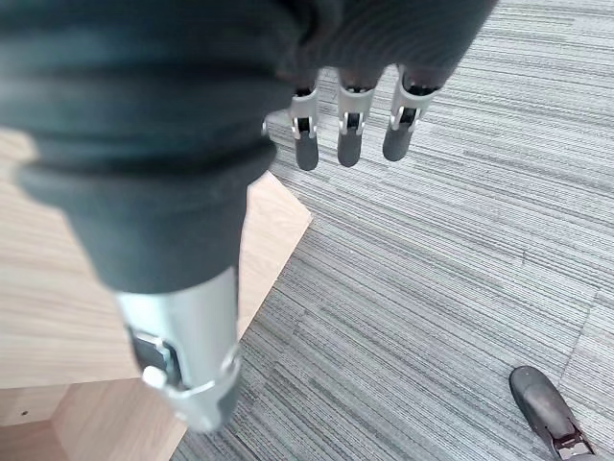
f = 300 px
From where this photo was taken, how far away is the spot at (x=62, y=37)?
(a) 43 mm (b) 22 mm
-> (a) 43 mm
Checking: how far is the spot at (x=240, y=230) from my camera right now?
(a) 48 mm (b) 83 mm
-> (b) 83 mm
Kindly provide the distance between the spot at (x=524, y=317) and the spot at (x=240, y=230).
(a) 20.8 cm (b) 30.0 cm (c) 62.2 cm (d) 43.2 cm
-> (c) 62.2 cm
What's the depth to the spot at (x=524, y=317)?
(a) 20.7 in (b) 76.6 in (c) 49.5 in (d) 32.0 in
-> (a) 20.7 in
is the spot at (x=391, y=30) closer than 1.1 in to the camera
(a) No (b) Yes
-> (a) No
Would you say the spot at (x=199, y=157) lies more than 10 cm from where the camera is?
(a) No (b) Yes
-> (a) No
